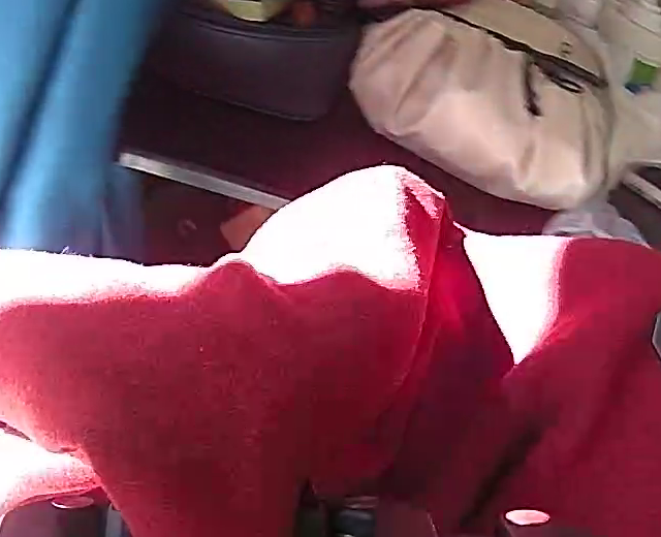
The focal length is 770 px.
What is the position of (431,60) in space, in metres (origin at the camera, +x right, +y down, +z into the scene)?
(0.075, -0.149, 0.540)

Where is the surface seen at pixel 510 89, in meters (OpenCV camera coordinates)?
(0.130, -0.126, 0.530)

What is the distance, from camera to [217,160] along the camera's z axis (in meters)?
0.50

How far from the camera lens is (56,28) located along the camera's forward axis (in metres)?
0.38

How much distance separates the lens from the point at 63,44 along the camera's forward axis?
0.39 m

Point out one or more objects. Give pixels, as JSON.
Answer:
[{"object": "red cloth", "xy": [264, 367]}]

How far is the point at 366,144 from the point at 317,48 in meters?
0.08

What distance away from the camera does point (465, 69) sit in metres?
0.53

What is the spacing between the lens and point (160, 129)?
19.77 inches

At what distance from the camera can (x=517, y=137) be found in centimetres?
52.5

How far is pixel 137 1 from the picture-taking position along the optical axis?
15.77 inches

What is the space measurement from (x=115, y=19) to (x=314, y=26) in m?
0.19

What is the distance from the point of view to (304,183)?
0.52m
